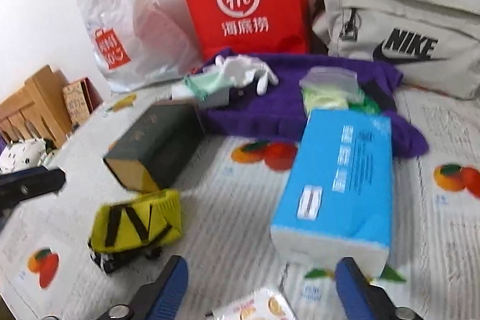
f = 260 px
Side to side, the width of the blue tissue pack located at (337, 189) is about 3.4 inches.
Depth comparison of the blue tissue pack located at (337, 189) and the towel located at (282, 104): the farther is the towel.
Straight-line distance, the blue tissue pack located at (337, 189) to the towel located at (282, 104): 9.1 inches.
